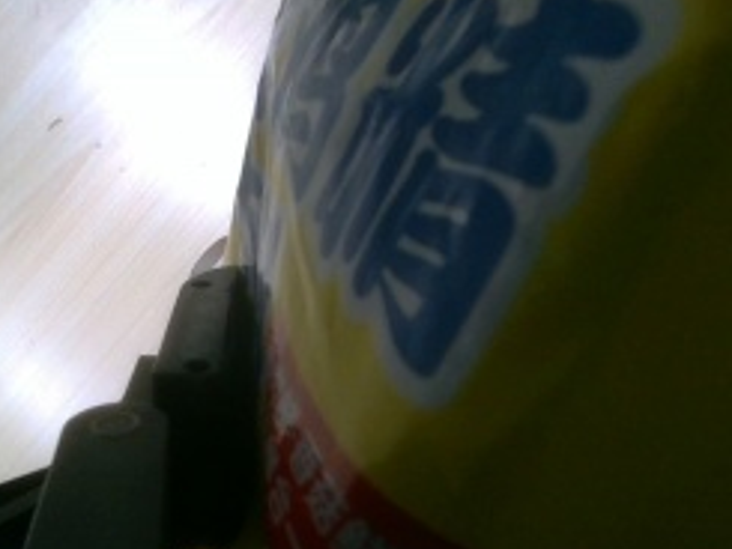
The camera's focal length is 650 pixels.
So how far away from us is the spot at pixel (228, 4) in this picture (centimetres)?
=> 21.0 cm
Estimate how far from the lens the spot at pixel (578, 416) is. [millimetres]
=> 51 mm
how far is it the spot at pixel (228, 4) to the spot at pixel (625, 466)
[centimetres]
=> 20.0 cm
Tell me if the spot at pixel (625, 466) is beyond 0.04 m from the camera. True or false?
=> true
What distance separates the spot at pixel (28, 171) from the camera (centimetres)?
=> 19.2 cm
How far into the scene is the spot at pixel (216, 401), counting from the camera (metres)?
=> 0.085 m
